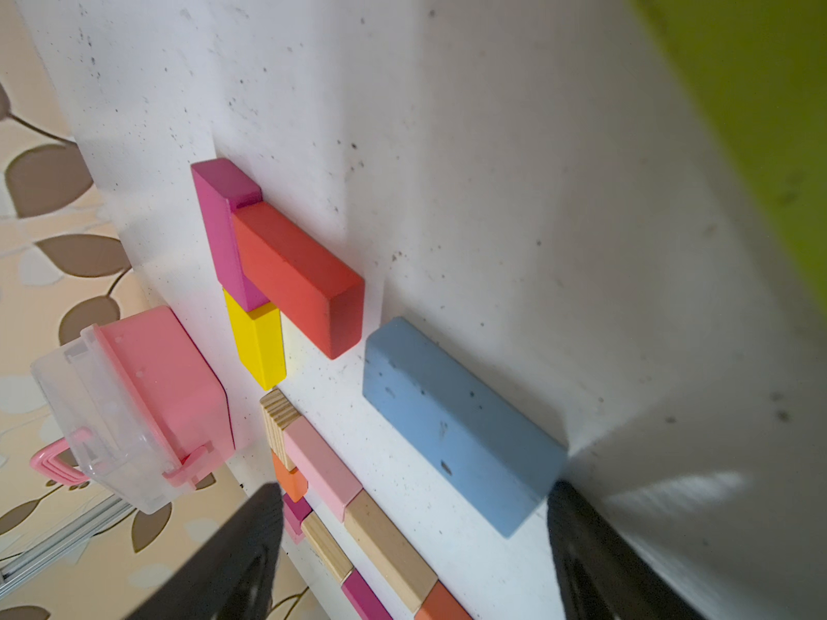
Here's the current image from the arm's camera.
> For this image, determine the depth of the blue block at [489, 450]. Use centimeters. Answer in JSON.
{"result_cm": 8.6}
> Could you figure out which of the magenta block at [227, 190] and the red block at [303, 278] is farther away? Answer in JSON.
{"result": "magenta block"}
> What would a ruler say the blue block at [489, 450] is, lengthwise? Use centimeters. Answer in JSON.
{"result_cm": 6.0}
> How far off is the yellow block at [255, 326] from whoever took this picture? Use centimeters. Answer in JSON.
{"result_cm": 17.7}
